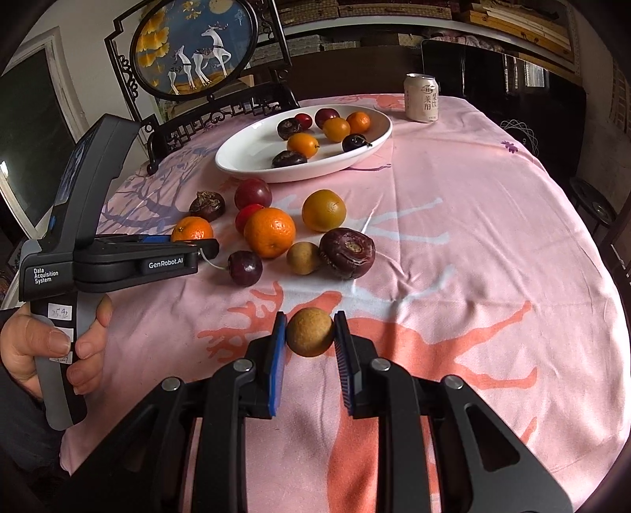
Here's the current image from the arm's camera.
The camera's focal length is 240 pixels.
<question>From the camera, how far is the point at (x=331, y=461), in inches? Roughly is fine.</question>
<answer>4 in</answer>
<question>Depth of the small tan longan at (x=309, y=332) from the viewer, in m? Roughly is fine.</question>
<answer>0.11 m</answer>
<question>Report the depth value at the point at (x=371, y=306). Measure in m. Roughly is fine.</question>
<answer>0.16 m</answer>
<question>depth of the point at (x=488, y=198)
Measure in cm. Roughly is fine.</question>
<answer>20 cm</answer>
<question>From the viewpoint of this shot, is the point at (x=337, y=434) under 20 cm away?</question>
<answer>yep</answer>
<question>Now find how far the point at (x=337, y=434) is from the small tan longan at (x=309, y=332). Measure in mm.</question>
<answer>63 mm</answer>
